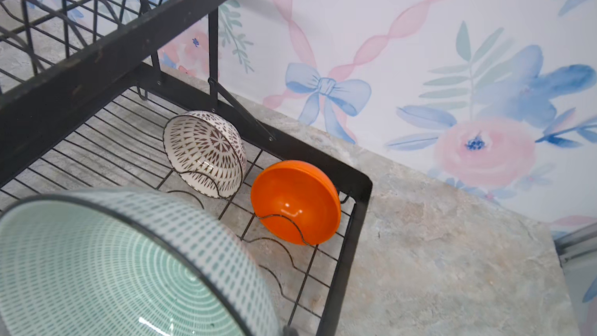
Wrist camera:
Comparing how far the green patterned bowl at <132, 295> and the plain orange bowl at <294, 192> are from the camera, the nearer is the green patterned bowl.
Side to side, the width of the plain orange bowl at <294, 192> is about 11.0 cm.
